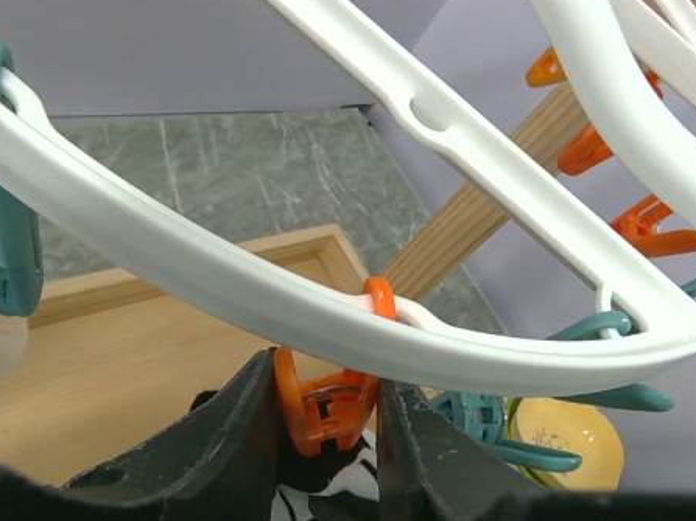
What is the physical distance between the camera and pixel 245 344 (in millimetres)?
614

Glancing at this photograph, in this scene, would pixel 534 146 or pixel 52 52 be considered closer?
pixel 534 146

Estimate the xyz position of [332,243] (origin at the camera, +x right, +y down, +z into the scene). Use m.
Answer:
(-0.018, -0.019, 0.701)

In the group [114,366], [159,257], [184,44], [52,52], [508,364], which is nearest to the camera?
[159,257]

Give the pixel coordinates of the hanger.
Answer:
(172,248)

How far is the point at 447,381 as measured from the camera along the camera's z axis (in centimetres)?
11.4

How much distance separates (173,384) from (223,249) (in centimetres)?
49.3

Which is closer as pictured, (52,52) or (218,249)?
(218,249)

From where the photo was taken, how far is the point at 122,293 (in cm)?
55.5

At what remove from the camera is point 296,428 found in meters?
0.144

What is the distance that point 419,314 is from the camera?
11.3cm

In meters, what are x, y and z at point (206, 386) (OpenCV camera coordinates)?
(-0.133, 0.119, 0.570)

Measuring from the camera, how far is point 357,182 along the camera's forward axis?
84.7 cm

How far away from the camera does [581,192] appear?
75.5 cm

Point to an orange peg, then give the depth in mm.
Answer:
(321, 402), 149 mm

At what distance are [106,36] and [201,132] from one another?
6.40 inches

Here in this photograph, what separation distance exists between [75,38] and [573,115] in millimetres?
474

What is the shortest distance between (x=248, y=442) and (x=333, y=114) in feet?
2.787

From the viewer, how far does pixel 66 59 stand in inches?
24.50
